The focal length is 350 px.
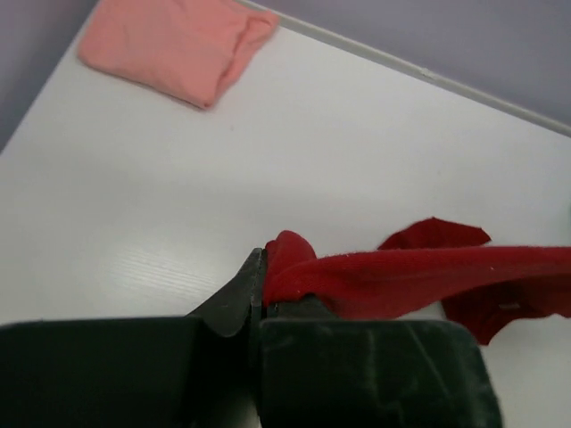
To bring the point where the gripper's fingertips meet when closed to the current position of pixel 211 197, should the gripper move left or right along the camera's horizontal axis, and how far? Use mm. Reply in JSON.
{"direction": "left", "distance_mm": 107}

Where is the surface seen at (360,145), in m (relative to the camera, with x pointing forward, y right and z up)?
(0.595, 0.124, 0.125)

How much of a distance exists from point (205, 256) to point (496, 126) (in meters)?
0.603

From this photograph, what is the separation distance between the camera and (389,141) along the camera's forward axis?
0.610m

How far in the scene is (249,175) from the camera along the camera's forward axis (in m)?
0.536

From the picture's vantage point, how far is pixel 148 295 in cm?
45.3

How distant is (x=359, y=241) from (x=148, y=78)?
0.408 metres

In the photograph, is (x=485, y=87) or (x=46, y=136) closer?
(x=46, y=136)

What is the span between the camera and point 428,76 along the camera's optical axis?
0.683 m

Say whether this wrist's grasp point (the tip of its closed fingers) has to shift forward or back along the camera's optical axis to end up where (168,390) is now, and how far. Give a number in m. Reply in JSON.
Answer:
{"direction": "back", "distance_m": 0.117}

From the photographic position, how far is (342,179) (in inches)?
22.33

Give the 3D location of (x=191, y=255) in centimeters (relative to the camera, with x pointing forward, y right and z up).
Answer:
(48.0, -13.3, -5.0)

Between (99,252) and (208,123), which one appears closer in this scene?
(99,252)

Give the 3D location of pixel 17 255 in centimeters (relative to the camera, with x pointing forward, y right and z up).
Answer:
(43.5, -34.1, -4.6)

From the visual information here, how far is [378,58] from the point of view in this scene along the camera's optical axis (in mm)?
670

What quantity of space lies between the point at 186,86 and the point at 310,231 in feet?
0.952

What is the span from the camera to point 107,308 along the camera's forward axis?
0.438m

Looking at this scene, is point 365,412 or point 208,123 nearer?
point 365,412

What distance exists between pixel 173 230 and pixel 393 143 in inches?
15.56

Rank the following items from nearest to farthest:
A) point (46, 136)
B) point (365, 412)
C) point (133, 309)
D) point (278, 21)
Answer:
point (365, 412) < point (133, 309) < point (46, 136) < point (278, 21)

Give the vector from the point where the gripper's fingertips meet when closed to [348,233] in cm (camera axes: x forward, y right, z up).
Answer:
(39.1, 9.9, -0.6)

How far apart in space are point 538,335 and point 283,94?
0.575 m

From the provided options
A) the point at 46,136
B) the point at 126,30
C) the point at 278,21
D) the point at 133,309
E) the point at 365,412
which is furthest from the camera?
the point at 278,21

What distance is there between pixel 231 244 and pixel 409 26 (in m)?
0.499

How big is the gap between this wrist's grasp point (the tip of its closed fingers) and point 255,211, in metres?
0.373

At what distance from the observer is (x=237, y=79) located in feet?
1.916

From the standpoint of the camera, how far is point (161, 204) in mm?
493
